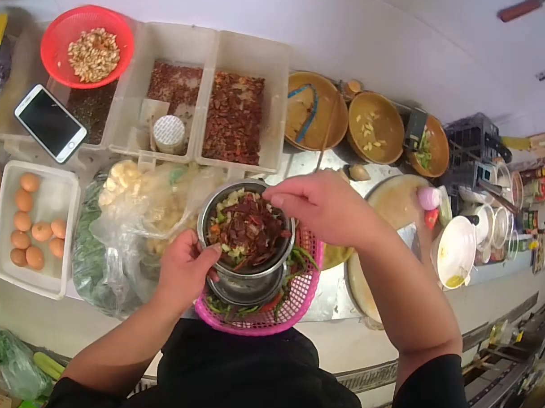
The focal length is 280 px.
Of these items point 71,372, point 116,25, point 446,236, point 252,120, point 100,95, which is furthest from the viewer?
point 446,236

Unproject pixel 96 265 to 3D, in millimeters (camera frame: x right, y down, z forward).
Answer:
(-291, 111, 389)

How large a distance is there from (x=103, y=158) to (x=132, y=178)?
6.74 inches

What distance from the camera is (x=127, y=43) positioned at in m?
0.394

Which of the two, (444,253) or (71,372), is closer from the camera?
(71,372)

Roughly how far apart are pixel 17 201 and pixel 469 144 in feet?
3.926

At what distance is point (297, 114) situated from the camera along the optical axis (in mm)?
646

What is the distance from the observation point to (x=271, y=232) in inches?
16.83

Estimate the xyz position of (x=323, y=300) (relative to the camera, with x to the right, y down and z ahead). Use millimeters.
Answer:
(133, 243, 662)

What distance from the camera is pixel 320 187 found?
0.296 metres

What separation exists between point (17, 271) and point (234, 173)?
52.6 centimetres

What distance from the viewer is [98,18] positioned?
0.355m

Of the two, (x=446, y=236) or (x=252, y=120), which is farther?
(x=446, y=236)

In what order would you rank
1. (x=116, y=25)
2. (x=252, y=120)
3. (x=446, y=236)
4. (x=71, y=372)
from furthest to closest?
(x=446, y=236)
(x=252, y=120)
(x=116, y=25)
(x=71, y=372)

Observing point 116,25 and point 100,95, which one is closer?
point 116,25

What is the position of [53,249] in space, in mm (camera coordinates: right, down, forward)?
(-465, 114, 452)

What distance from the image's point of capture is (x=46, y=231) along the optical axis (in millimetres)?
436

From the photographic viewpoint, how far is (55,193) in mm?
478

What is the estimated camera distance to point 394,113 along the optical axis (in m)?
0.693

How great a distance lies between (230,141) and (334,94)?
0.274 m

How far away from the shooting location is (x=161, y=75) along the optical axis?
549mm

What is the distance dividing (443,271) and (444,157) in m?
0.368

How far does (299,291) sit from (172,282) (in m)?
0.322
